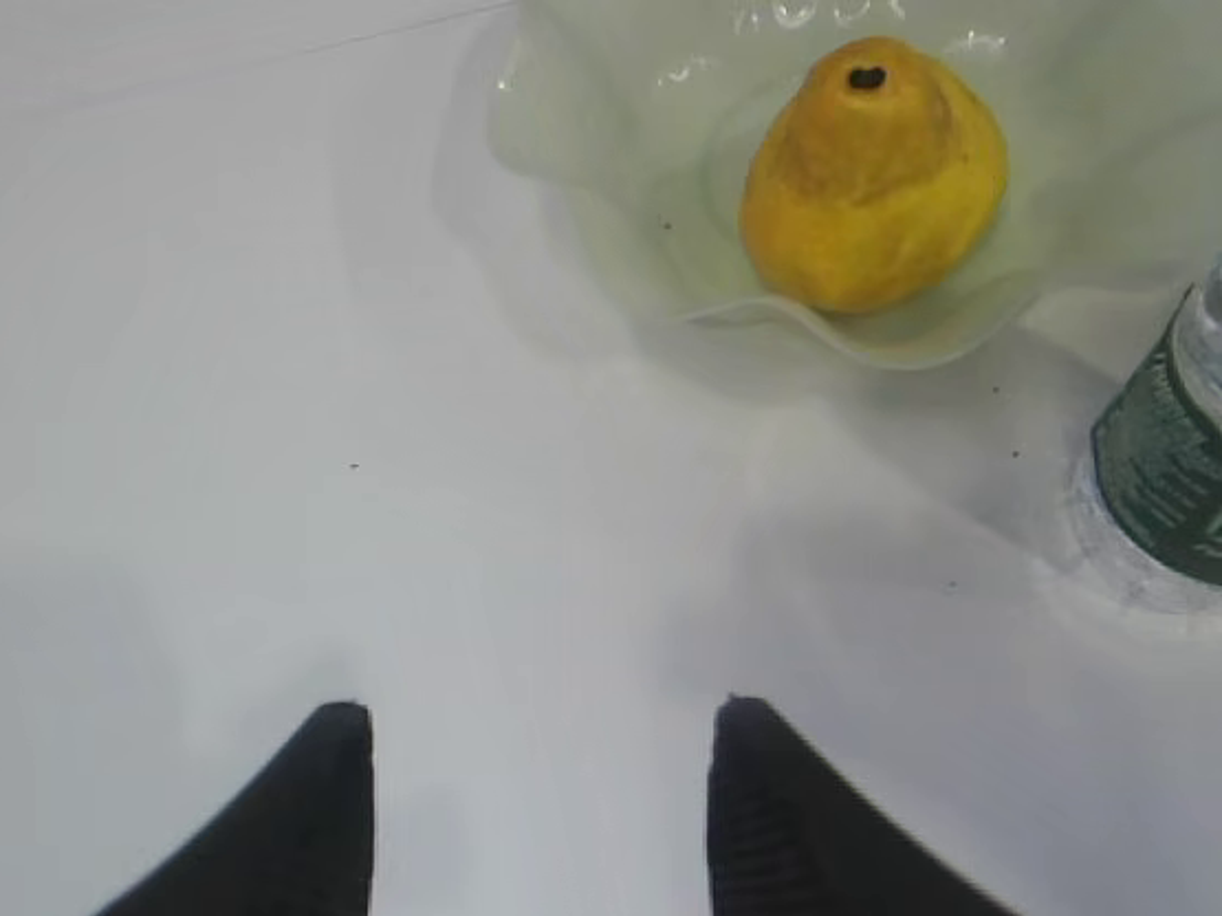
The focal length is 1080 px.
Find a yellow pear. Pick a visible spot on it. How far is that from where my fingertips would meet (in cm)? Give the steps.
Where the fingertips would meet: at (539, 777), depth ≈ 12.0 cm
Yellow pear: at (877, 181), depth ≈ 28.5 cm
Forward = object depth - fingertip depth = 28.5 - 12.0 = 16.5 cm
Right of the fingertips ≈ 9.2 cm
Down from the fingertips ≈ -11.3 cm
Total distance = √(forward² + right² + down²) = √(16.5² + 9.2² + (-11.3)²) = 22.0 cm
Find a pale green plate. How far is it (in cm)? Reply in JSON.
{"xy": [637, 104], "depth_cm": 37.6}
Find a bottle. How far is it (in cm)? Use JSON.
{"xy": [1146, 489], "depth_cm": 25.3}
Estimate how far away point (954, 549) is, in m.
0.302
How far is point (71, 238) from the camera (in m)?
0.407
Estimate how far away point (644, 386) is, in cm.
34.1
